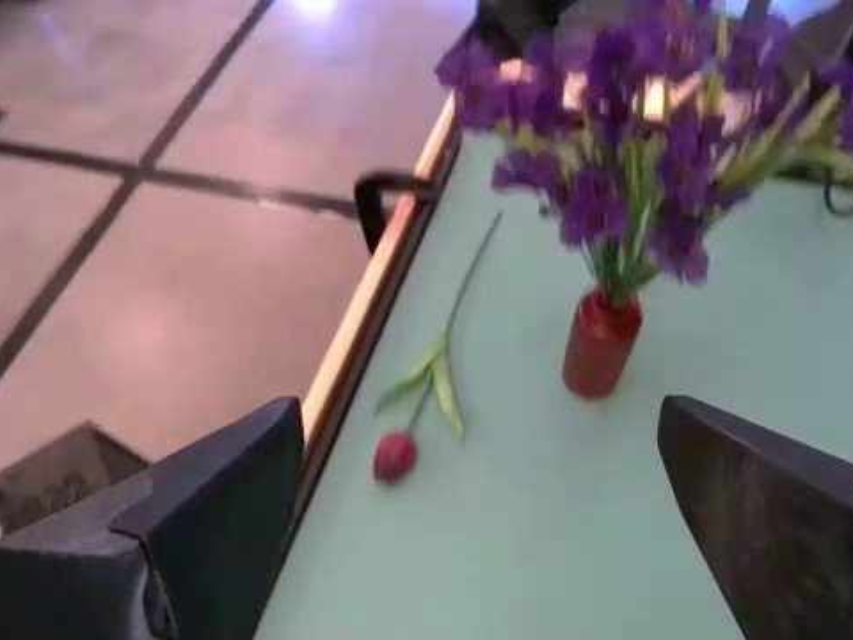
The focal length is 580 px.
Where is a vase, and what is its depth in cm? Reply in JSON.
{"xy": [601, 347], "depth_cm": 45.0}
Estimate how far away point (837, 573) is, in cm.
6.6
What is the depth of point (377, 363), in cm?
56.7
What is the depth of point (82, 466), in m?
0.83
